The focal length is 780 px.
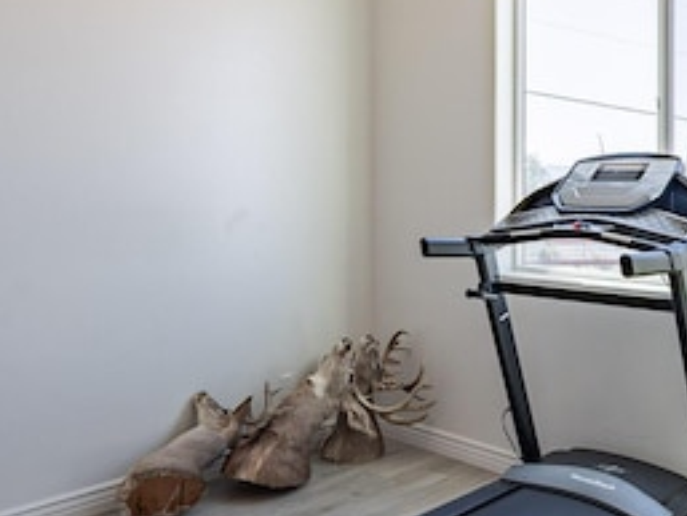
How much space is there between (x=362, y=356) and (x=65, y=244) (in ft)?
4.78

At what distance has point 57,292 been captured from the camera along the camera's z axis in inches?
124

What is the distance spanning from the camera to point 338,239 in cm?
403

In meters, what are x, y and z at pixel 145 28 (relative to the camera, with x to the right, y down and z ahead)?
(-0.81, -0.97, 3.29)

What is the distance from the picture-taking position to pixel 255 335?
12.3 ft

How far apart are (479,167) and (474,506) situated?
157cm

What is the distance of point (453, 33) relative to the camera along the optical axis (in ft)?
11.9

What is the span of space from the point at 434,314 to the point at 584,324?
863 mm

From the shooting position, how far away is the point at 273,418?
11.6 ft

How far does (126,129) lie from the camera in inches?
129

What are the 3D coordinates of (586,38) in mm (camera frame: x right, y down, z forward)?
(1055, -949, 3220)

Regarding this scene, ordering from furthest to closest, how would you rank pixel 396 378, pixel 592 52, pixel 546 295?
pixel 396 378 > pixel 592 52 > pixel 546 295

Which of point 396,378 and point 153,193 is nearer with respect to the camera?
point 153,193

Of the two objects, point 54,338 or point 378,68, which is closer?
point 54,338

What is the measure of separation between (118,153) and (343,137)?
3.92 feet

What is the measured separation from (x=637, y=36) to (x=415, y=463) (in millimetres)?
2164

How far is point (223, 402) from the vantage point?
367cm

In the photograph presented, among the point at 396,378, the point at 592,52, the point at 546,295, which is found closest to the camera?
the point at 546,295

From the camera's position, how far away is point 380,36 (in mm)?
4026

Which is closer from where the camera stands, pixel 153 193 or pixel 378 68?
pixel 153 193

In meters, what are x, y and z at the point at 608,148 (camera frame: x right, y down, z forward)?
(1.12, -0.46, 3.16)

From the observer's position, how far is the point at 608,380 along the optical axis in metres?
3.06

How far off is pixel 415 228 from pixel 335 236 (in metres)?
0.42
